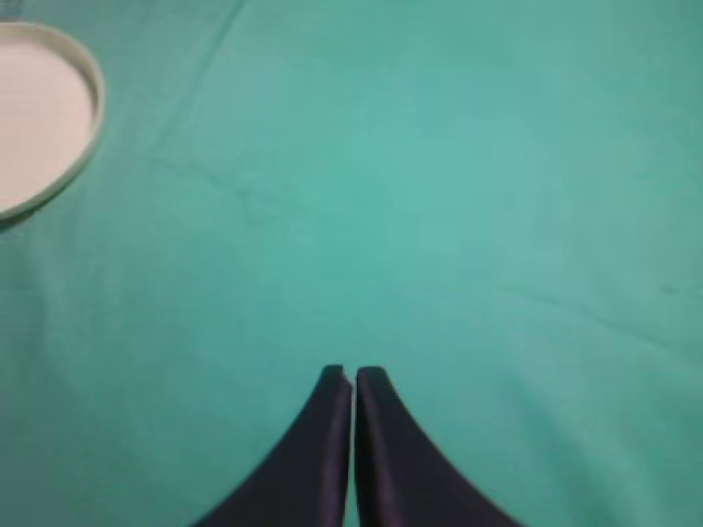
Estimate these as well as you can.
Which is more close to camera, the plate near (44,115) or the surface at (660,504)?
The surface at (660,504).

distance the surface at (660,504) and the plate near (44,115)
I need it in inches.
Approx. 19.9 in.

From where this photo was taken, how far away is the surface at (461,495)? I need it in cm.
Approx. 7.0 cm.

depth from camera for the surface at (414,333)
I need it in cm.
Approx. 35.8 cm.

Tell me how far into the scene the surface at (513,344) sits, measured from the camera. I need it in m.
Approx. 0.352 m.

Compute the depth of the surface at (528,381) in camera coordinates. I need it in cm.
Approx. 34.1 cm.

